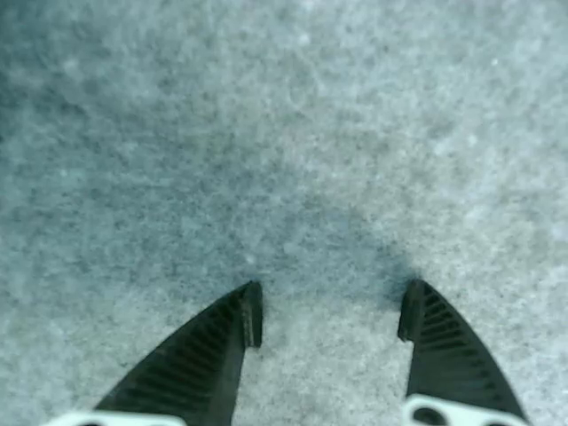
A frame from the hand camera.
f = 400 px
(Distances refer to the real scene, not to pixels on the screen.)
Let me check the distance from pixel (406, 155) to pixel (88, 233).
about 9.0 centimeters
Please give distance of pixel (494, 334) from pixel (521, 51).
about 8.0 centimeters
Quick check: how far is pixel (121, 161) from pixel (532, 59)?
about 10.7 centimeters
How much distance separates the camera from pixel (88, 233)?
about 11.3 centimeters
